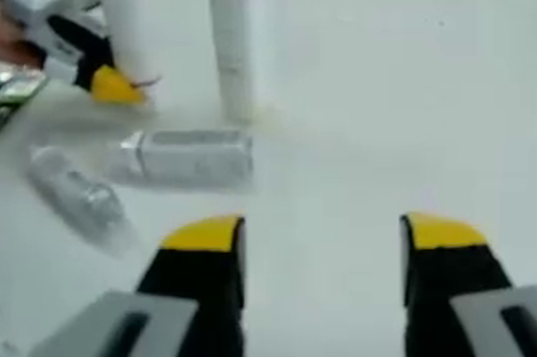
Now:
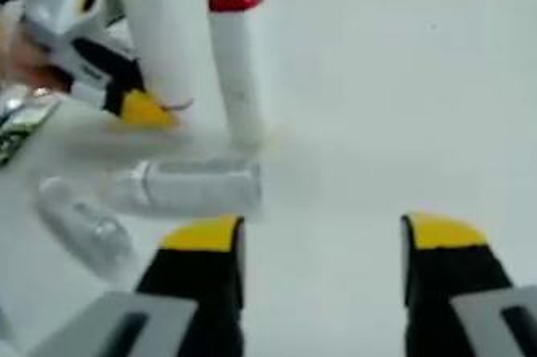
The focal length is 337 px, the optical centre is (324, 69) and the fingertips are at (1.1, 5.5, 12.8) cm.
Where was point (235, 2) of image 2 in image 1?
out of view
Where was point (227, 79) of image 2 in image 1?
[224, 56]
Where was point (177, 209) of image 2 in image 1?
[170, 180]
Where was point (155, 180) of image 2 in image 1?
[148, 151]
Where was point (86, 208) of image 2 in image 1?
[79, 176]
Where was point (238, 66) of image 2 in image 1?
[236, 43]
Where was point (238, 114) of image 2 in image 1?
[231, 90]
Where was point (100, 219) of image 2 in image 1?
[93, 186]
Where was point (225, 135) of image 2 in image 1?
[219, 109]
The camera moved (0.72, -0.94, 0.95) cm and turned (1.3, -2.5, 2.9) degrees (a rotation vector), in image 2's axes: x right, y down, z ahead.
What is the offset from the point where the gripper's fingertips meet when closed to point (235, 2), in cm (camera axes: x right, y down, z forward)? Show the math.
Match in image 1: out of view, so can't triangulate
Estimated depth ≈ 23.0 cm
Right of the camera ≈ -6.3 cm
Down from the camera ≈ -4.8 cm
From the fingertips = (right, down, depth) − fingertips = (-6.3, -4.8, 23.0) − (1.1, 5.5, 12.8) = (-7.4, -10.3, 10.2) cm
If I closed now, would that point be between the fingertips? no
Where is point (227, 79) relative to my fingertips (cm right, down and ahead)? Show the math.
Match in image 1: (224, 56)
Lens distortion: small
Corrected for the turn = (224, 56) rotated by (-1.3, 2.5, -2.9) degrees = (240, 68)
Shift in x = 240 − 227 = 13 px
Pixels from centre = 240 − 324 = -84 px
Depth = (focal length × move right − pixels from centre × move ahead) ÷ shift = (337 × 0.72 − (-84) × 0.95) ÷ 13 = (242.64 − (-79.8)) ÷ 13 = 322.44 ÷ 13 = 24.8 cm
Right of the camera ≈ -7.3 cm
Down from the camera ≈ 0.7 cm
From the fingertips = (right, down, depth) − fingertips = (-7.3, 0.7, 24.8) − (1.1, 5.5, 12.8) = (-8.4, -4.8, 12.0) cm
If I closed now, would that point be between the fingertips? no
